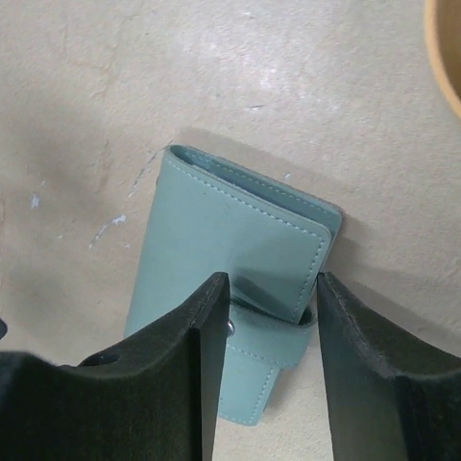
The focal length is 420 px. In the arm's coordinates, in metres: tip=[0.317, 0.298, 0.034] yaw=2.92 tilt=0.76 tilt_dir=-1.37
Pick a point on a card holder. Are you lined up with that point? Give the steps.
Card holder: pixel (239, 226)
Going straight down, the gripper lands at: (275, 277)
Offset right in the image: about -0.013 m
Offset up in the image: about 0.019 m
Image right, in the arm's axes = (cos(yaw), sin(yaw)) = (cos(2.92), sin(2.92)) = (-0.976, 0.220)
Image up, in the arm's axes = (-sin(yaw), cos(yaw)) = (-0.220, -0.976)
Move = offset right * image right + offset up * image up = -0.013 * (-0.976, 0.220) + 0.019 * (-0.220, -0.976) = (0.009, -0.021) m
Goal = tip + move = (0.317, 0.298) + (0.009, -0.021) = (0.326, 0.277) m
Distance to move = sqrt(0.009^2 + (-0.021)^2) = 0.023 m
Lined up (within 0.02 m)? 0.023 >= 0.02, so no
